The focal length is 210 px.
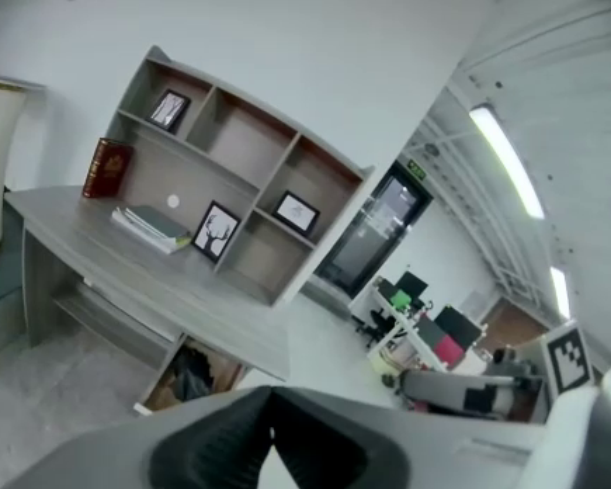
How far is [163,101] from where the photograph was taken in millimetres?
661

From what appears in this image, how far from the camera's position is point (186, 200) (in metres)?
0.780

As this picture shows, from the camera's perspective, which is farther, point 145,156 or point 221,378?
point 145,156

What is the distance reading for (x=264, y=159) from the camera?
789mm

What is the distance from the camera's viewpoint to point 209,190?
0.787 meters

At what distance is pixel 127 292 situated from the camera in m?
0.374

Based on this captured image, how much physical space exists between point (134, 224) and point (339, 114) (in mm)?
852

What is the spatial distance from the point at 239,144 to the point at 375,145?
517mm

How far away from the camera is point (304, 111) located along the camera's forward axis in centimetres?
76.4

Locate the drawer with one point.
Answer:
(173, 381)

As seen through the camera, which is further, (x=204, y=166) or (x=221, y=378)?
(x=204, y=166)

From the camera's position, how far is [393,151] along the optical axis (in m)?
0.837

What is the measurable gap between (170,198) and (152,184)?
10.5cm

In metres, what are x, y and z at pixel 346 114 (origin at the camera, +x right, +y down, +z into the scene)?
(0.167, -0.494, 0.784)

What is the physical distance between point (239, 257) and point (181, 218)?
29.8 cm

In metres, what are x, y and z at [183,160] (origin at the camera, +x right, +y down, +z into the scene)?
(-0.464, -0.352, 0.744)

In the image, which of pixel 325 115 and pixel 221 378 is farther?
pixel 325 115

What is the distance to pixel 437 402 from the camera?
0.155 meters
